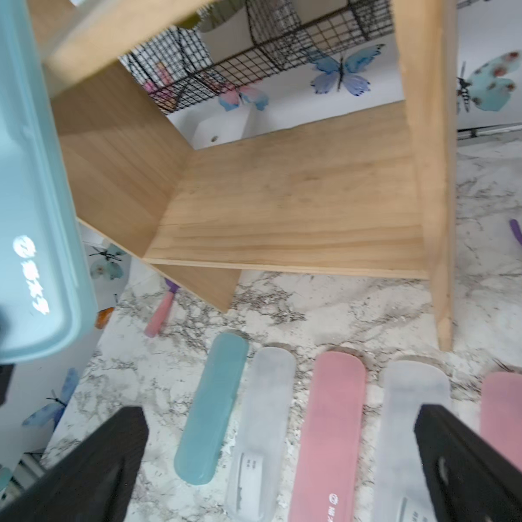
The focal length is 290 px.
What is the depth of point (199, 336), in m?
0.594
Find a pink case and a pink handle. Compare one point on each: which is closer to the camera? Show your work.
Pink case: pixel (326, 468), depth: about 38.0 cm
Pink handle: pixel (158, 318), depth: about 64.6 cm
Depths: 38.0 < 64.6
Closer: pink case
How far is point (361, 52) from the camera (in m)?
0.489
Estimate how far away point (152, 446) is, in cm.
52.8
